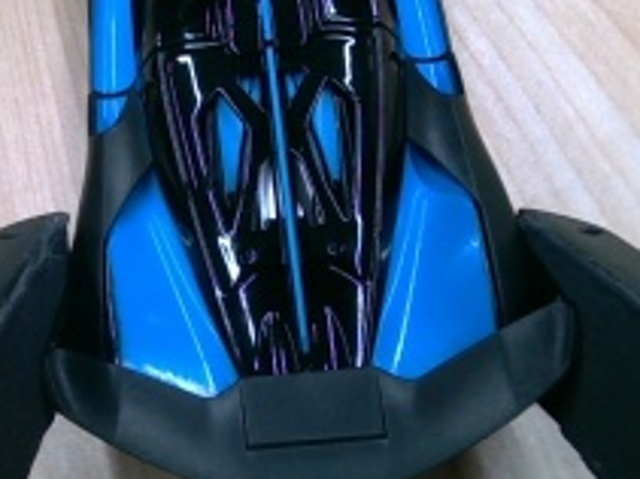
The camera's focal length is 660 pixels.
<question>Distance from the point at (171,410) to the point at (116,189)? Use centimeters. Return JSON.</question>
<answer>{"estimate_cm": 3.0}</answer>
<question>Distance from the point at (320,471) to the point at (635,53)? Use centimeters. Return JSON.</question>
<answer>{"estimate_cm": 11.5}</answer>
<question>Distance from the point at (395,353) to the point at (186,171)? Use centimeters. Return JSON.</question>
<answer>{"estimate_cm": 3.4}</answer>
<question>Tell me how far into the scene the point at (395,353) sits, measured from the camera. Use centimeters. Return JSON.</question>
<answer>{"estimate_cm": 7.9}</answer>
